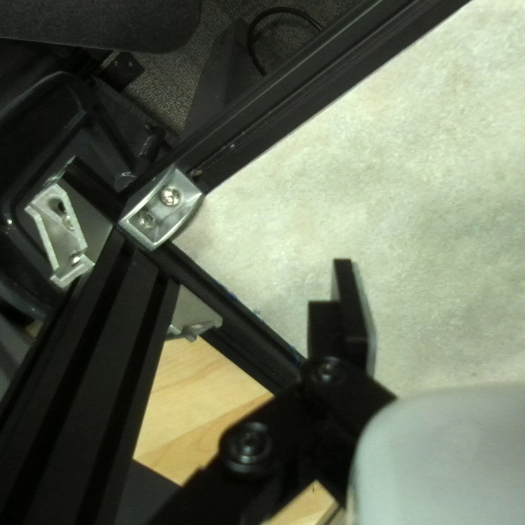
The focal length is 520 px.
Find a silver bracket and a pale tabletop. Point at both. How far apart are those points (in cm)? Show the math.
Silver bracket: at (160, 208), depth: about 22.6 cm
Pale tabletop: at (452, 194), depth: about 23.1 cm
Difference in the image plane: about 12.9 cm
Depth difference = 23.1 - 22.6 = 0.5 cm
Straight-line distance = sqrt(difference in the image plane^2 + depth difference^2) = sqrt(12.9^2 + 0.5^2) = 12.9 cm
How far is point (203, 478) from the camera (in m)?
0.093
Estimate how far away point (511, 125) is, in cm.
21.2
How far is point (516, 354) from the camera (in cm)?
29.7
